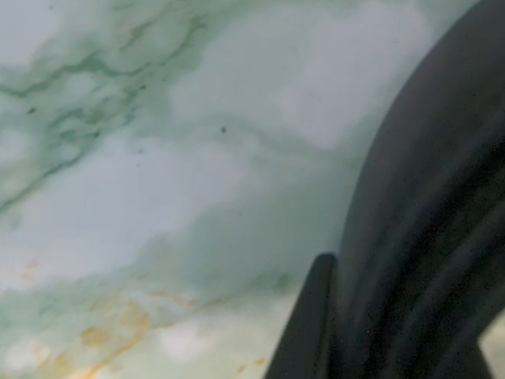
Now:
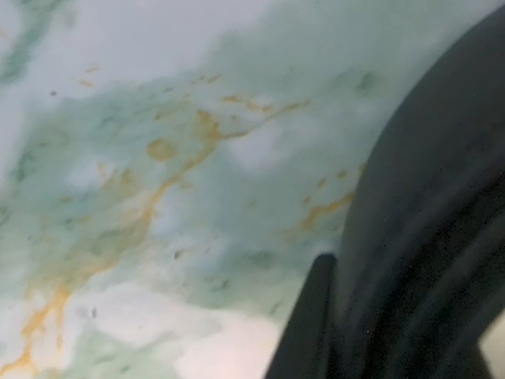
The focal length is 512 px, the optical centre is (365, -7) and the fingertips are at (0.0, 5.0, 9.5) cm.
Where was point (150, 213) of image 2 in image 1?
out of view
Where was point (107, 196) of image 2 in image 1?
[42, 376]
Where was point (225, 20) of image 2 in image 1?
[156, 226]
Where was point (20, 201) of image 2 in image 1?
out of view
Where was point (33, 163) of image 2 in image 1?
out of view
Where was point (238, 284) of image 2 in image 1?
out of view
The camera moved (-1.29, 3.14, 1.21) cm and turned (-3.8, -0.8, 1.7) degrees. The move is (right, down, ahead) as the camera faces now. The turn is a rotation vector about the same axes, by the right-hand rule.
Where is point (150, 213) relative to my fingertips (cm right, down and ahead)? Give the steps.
Same point in image 1: out of view, so can't triangulate
Estimated depth ≈ 9.7 cm
Right of the camera ≈ -4.1 cm
Down from the camera ≈ 3.9 cm
Offset = (right, down, depth) - fingertips = (-4.1, 3.9, 9.7) - (0.0, 5.0, 9.5) = (-4.1, -1.1, 0.2) cm
If I closed now, would that point be between the fingertips? maybe
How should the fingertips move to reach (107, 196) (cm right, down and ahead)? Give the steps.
Same point in image 1: (42, 376)
Lens distortion: small
Corrected for the turn = (42, 376) rotated by (3.8, 0.8, -1.7) degrees = (77, 331)
Shift in y = 331 - 196 = 135 px
Pixels from centre = 331 - (-7) = 338 px
Depth = (focal length × move down - pixels from centre × move ahead) / shift = (512 × 3.14 - 338 × 1.21) / 135 = (1607.68 - 408.98) / 135 = 1198.7 / 135 = 8.9 cm
Right of the camera ≈ -4.5 cm
Down from the camera ≈ 3.3 cm
Offset = (right, down, depth) - fingertips = (-4.5, 3.3, 8.9) - (0.0, 5.0, 9.5) = (-4.5, -1.7, -0.6) cm
If I closed now, would that point be between the fingertips? no
